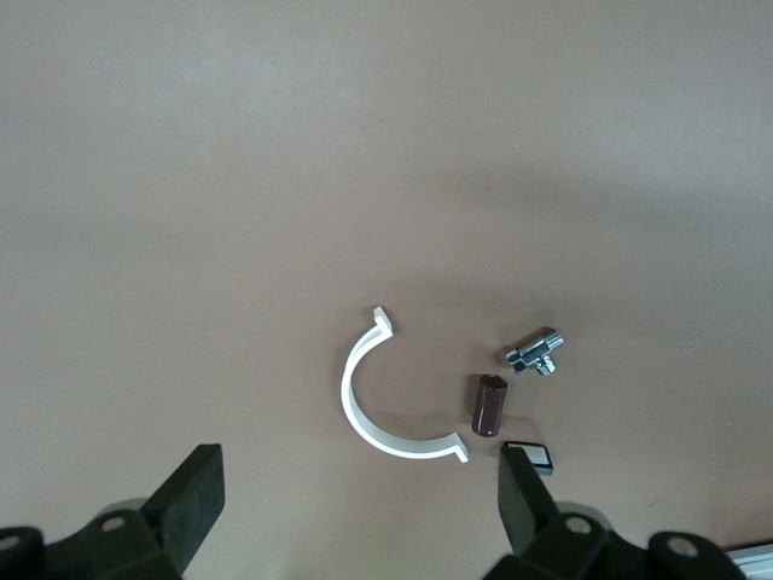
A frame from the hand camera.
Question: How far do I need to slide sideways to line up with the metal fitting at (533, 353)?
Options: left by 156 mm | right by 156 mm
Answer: right by 156 mm

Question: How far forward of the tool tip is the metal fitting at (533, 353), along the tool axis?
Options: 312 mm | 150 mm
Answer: 312 mm

